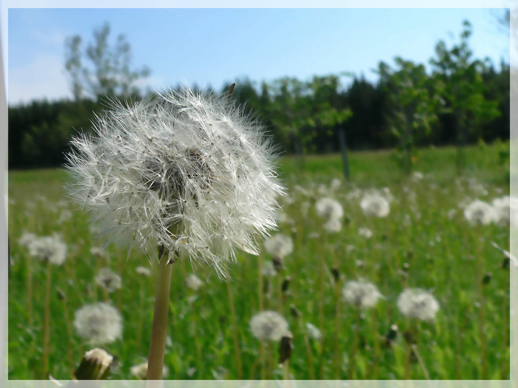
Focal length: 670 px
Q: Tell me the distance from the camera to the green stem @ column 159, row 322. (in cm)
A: 12.8 centimetres.
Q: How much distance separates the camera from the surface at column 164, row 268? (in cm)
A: 12.8 centimetres.
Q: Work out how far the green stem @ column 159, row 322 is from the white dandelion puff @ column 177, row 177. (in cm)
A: 3.1 centimetres.
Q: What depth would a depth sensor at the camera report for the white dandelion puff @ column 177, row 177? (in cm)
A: 14.0 centimetres.
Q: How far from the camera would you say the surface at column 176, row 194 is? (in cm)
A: 14.0 centimetres.
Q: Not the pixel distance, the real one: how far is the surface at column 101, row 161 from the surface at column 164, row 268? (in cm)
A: 3.5 centimetres.
